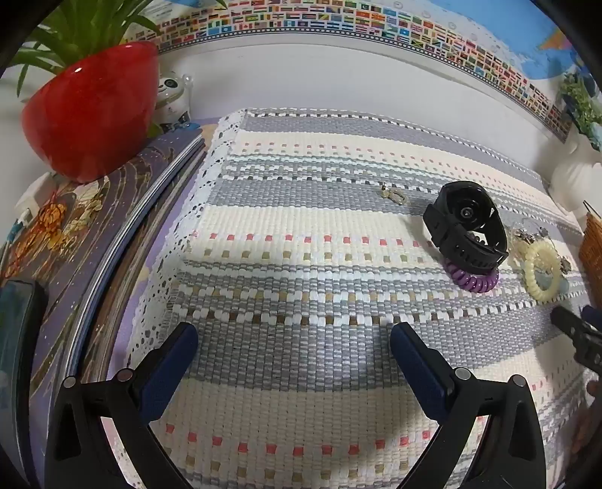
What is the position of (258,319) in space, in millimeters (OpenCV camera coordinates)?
(-20, 33, 119)

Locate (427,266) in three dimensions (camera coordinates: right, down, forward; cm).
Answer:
(8.9, 0.6, 14.0)

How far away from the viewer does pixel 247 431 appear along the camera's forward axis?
8.4 centimetres

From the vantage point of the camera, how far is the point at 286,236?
0.15 metres

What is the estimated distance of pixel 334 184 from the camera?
0.614 ft

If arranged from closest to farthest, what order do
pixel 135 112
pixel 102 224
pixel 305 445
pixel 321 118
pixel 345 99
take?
pixel 305 445
pixel 102 224
pixel 135 112
pixel 321 118
pixel 345 99

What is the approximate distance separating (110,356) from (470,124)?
509 millimetres

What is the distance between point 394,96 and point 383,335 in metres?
0.32

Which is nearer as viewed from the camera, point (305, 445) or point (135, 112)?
point (305, 445)

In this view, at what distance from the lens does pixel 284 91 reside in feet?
0.89

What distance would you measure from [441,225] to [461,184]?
4.7 centimetres

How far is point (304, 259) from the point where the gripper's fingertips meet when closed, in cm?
3.5

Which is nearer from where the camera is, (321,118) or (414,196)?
(414,196)

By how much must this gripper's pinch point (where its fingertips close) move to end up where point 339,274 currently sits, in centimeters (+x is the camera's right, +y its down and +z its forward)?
(2.6, -2.4, 0.5)

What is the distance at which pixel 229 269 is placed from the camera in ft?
0.45

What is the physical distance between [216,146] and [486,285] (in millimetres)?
272

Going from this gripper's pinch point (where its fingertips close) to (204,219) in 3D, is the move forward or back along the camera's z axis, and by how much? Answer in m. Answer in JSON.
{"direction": "forward", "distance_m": 0.031}

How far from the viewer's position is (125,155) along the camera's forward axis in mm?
162

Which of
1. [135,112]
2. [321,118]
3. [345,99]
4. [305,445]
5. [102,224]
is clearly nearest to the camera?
[305,445]

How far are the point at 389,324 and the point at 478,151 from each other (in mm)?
331

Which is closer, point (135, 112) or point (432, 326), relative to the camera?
point (432, 326)

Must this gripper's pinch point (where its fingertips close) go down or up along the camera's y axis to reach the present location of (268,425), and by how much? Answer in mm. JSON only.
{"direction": "down", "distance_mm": 43}

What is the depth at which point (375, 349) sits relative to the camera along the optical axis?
0.11 meters

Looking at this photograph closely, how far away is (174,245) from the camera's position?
147 millimetres

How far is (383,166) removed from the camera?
20.7cm

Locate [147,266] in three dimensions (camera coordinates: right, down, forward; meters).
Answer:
(-0.104, 0.007, 0.138)

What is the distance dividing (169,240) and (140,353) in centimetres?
8.3
